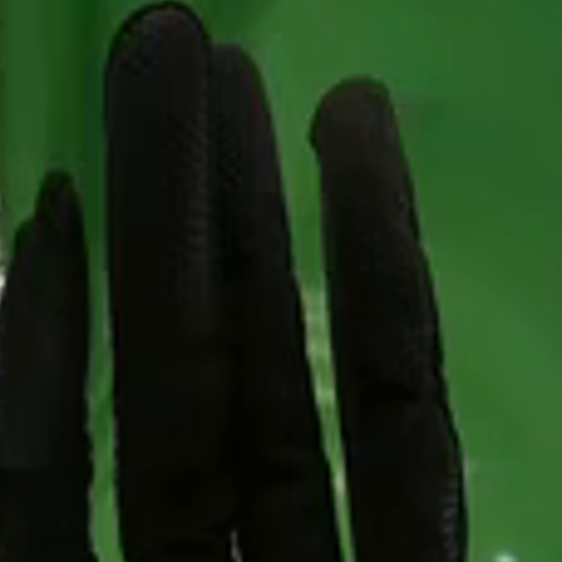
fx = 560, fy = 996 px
[request] Give me the range from the camera to pixel (x=515, y=421).
A) 183.4 cm
B) 119.6 cm
[reply] B)
[request] If you stretched a string from pixel (x=520, y=460) straight to pixel (x=495, y=229), how long would it be?
A) 28.2 cm
B) 51.7 cm
[reply] A)
[request] In the actual world, pixel (x=515, y=421) is how far from pixel (x=515, y=7)?
A) 84.5 cm
B) 26.7 cm
C) 15.0 cm
D) 47.5 cm
[reply] D)
[request] What depth does the camera see pixel (x=520, y=460) at?
A) 173.1 cm
B) 119.9 cm
C) 249.9 cm
[reply] B)
[request] Estimate how far pixel (x=17, y=199) lies from pixel (x=505, y=36) in the physical scene.
A) 73.9 cm
B) 103.5 cm
C) 52.7 cm
[reply] B)
[request] Are the camera and pixel (x=347, y=36) less than 200 cm apart?
A) No
B) Yes
[reply] B)
[request] In this picture, how far from the camera is pixel (x=505, y=36)?
A) 230.2 cm
B) 116.0 cm
[reply] B)
